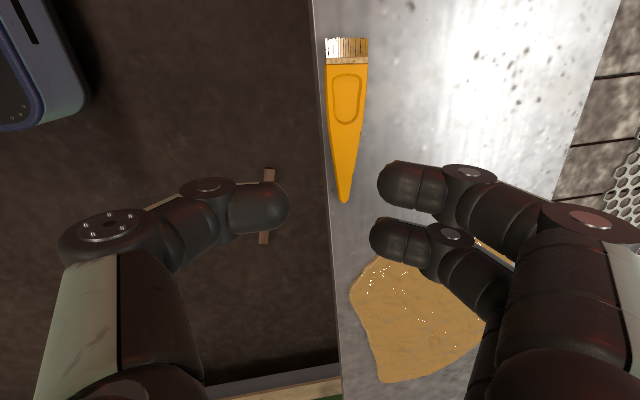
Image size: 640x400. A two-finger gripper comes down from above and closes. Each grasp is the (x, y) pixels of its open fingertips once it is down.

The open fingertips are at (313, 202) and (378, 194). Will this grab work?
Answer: No

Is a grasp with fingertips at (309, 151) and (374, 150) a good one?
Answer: Yes

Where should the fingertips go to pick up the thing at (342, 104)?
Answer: [[313, 130], [374, 127]]

